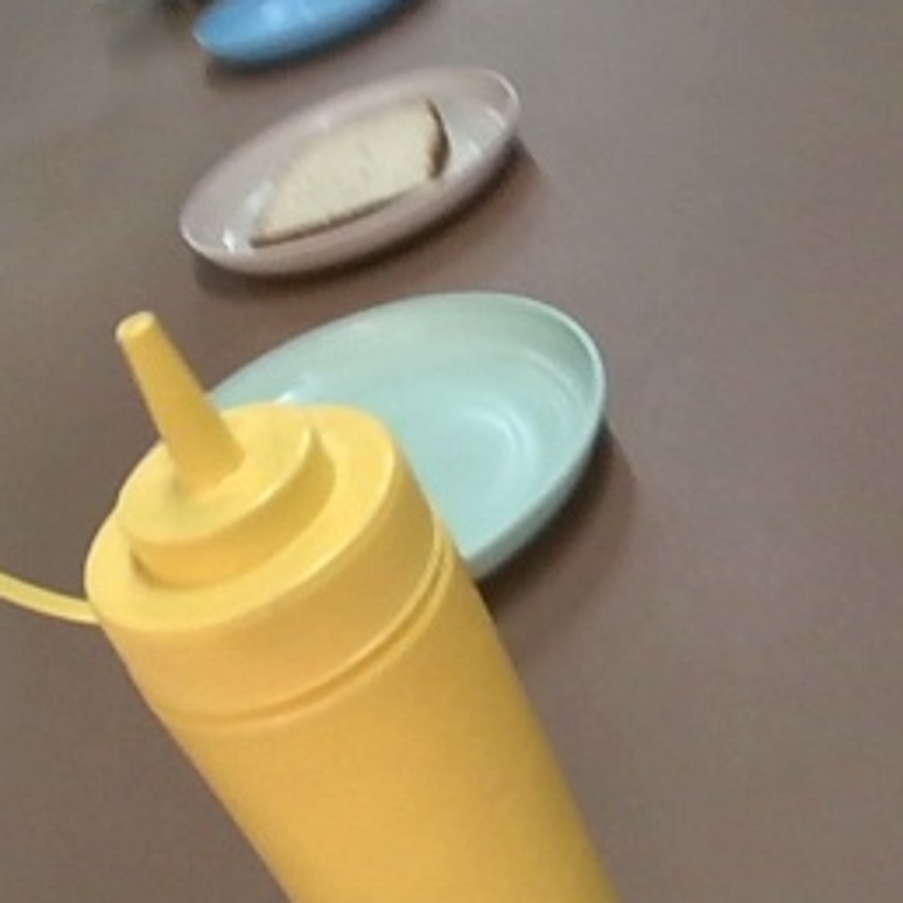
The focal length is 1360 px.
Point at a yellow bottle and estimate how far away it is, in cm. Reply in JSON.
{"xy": [292, 614], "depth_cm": 21.8}
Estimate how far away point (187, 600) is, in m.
0.22
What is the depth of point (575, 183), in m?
0.68
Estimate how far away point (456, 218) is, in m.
0.70
